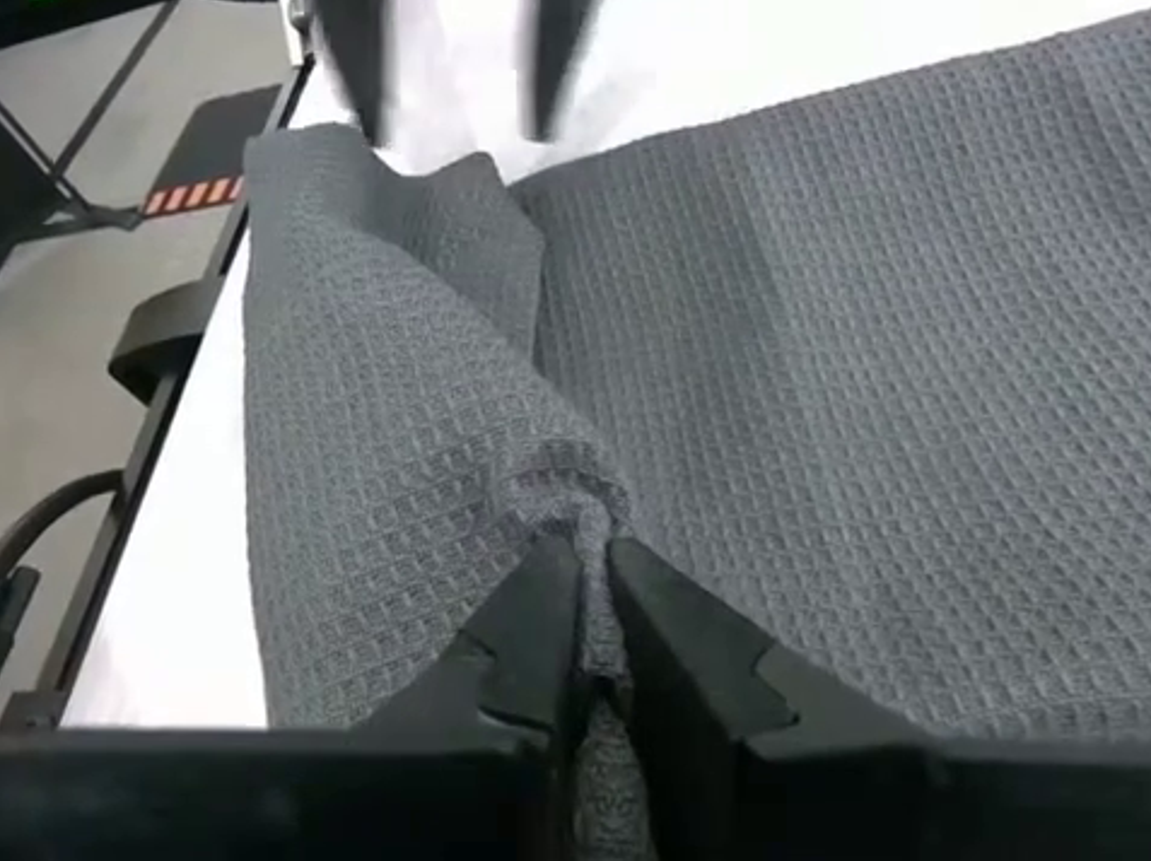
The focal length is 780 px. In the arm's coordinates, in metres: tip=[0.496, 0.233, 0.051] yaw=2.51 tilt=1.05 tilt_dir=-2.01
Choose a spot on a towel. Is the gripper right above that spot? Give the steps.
Towel: pixel (577, 495)
Spot straight below the gripper: (654, 674)
Offset right in the picture ≈ -0.001 m
Offset up in the picture ≈ 0.009 m
Picture right, in the arm's axes = (cos(yaw), sin(yaw)) = (cos(2.51), sin(2.51)) = (-0.807, 0.590)
Picture up, in the arm's axes = (-sin(yaw), cos(yaw)) = (-0.590, -0.807)
Move = offset right × picture right + offset up × picture up = -0.001 × (-0.807, 0.590) + 0.009 × (-0.590, -0.807) = (-0.005, -0.008) m
New position = tip + move = (0.496, 0.233) + (-0.005, -0.008) = (0.491, 0.225) m
Distance to move = √((-0.005)² + (-0.008)²) = 0.009 m
Lined up (within 0.02 m)? 0.009 < 0.02, so yes
